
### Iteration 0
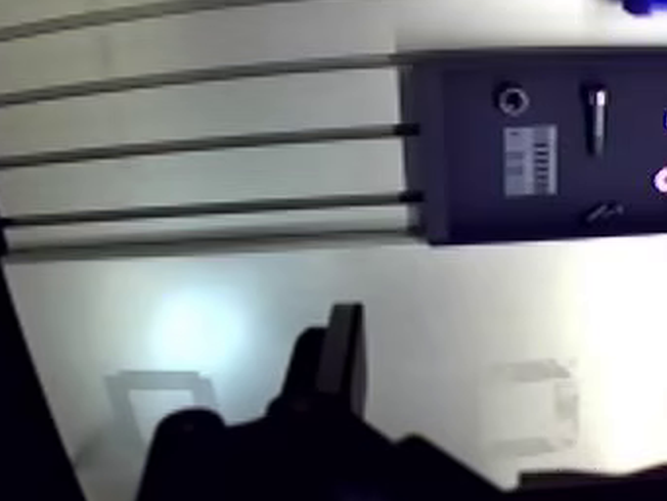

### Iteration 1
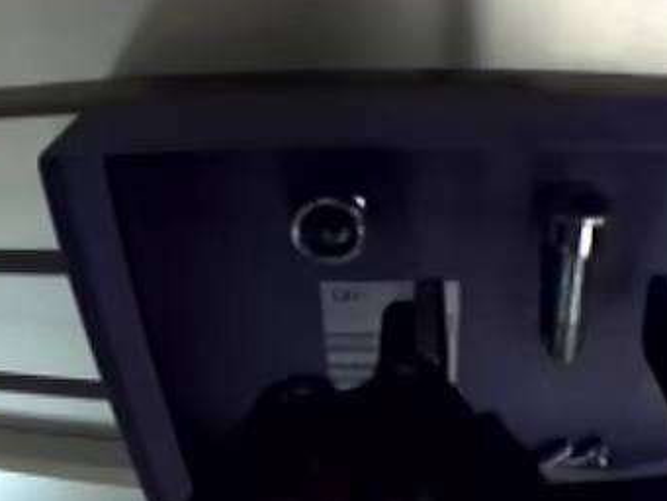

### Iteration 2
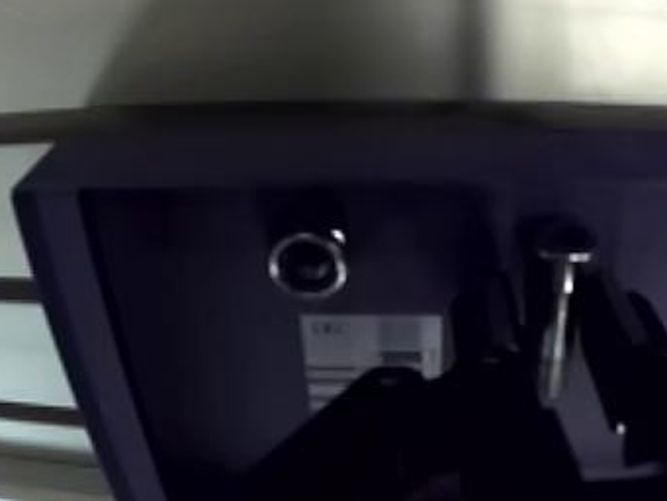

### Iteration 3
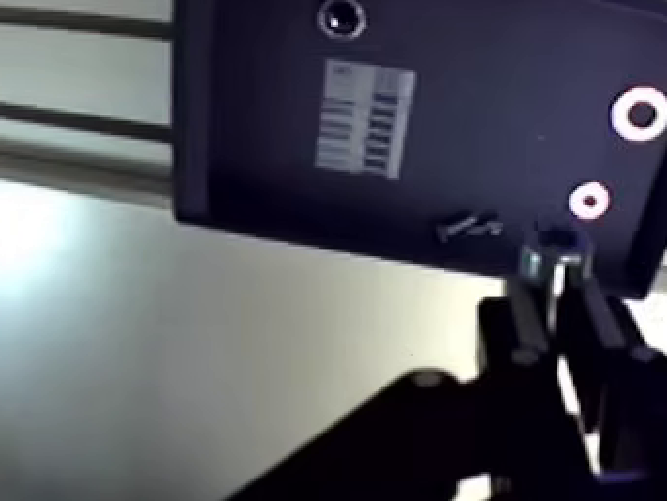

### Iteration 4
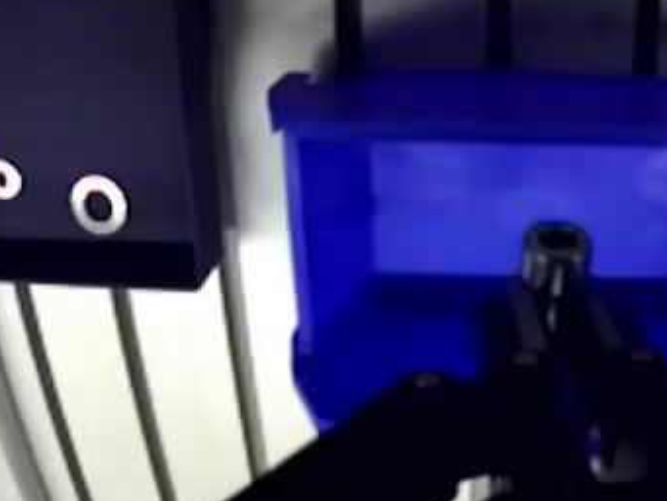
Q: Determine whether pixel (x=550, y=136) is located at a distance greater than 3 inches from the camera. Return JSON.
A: {"answer": true}
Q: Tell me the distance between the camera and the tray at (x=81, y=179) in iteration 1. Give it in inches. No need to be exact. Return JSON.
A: {"answer_in": 6}
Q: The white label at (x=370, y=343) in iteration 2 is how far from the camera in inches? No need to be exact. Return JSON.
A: {"answer_in": 8}
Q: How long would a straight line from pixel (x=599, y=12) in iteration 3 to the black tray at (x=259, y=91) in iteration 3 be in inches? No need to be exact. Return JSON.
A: {"answer_in": 6}
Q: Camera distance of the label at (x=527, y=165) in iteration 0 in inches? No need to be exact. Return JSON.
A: {"answer_in": 20}
